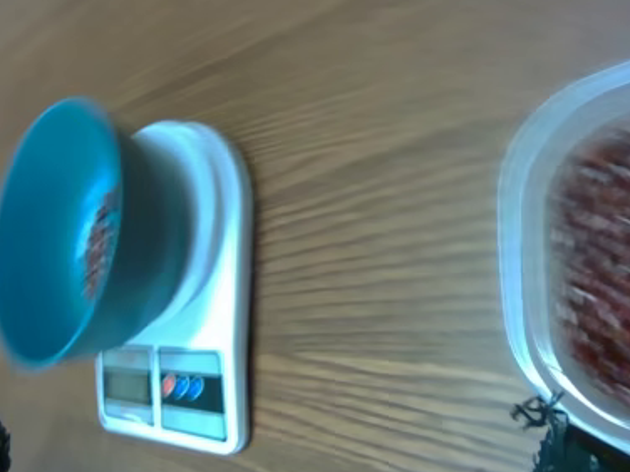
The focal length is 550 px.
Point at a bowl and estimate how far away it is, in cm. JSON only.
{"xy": [64, 320], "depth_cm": 38.3}
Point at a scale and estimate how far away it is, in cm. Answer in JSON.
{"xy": [171, 377], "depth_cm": 36.3}
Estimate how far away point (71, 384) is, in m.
0.488
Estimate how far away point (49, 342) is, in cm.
35.9
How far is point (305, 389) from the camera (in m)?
0.312
